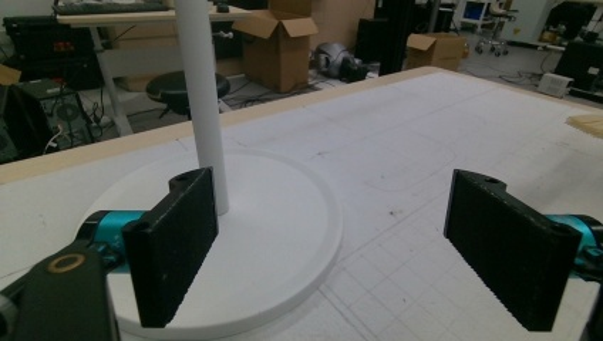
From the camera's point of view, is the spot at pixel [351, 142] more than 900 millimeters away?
No.

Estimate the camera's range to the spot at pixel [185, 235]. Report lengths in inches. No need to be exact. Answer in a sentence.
Looking through the camera, the spot at pixel [185, 235] is about 3 inches away.

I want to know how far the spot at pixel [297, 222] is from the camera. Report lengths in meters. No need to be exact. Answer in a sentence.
The spot at pixel [297, 222] sits 0.25 meters from the camera.

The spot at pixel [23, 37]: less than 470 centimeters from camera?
Yes.

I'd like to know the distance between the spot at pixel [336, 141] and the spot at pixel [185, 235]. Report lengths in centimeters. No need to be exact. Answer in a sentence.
The distance separating the spot at pixel [336, 141] and the spot at pixel [185, 235] is roughly 32 centimeters.

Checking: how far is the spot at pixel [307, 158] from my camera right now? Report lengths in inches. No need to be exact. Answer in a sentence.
From the lens, the spot at pixel [307, 158] is about 14 inches away.

